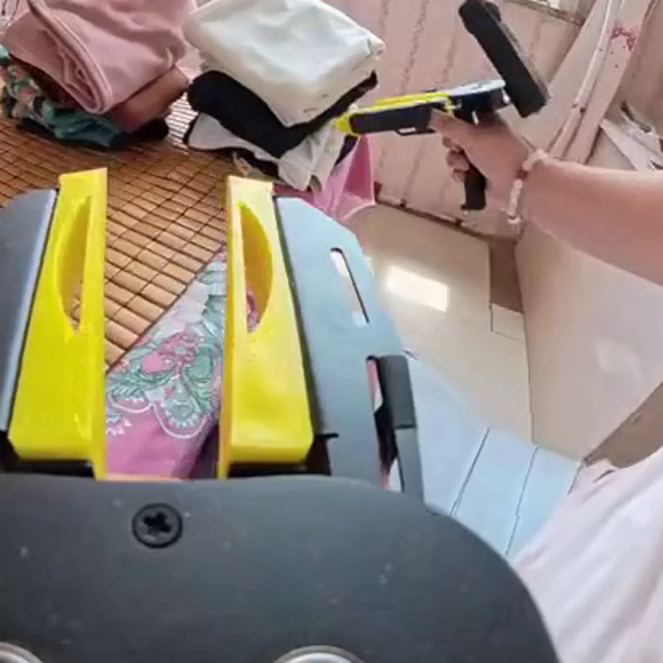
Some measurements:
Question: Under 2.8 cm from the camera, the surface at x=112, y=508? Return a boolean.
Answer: False

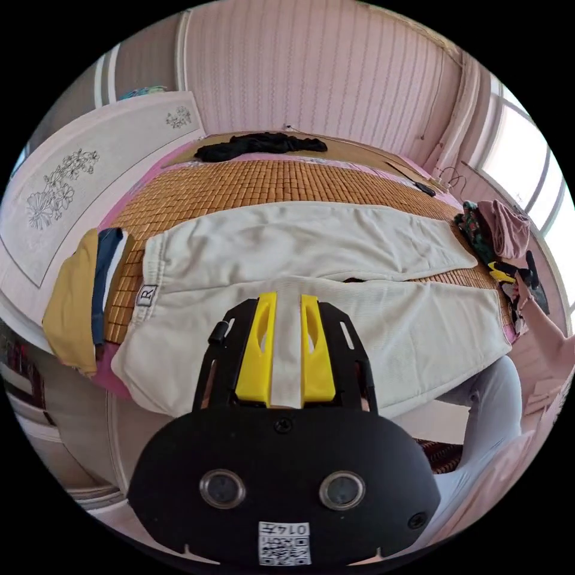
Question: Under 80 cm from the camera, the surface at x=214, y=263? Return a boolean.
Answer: True

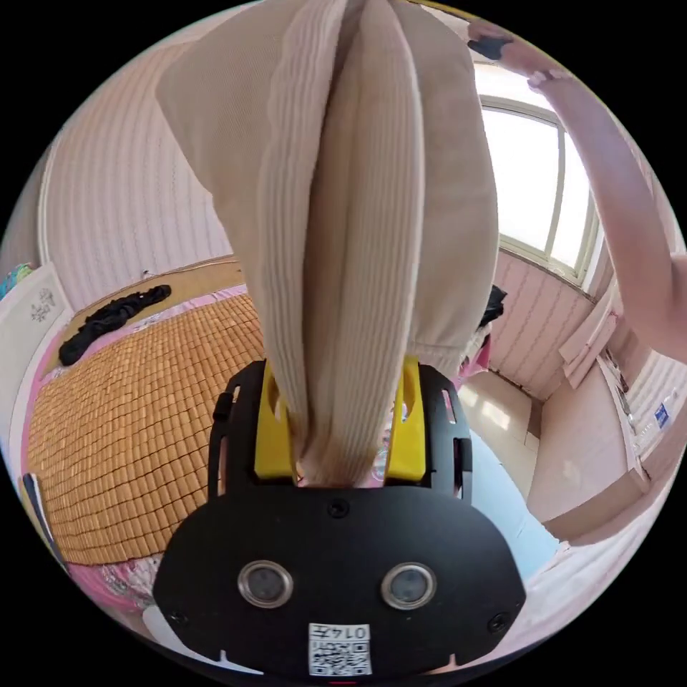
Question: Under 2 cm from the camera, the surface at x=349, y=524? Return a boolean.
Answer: False

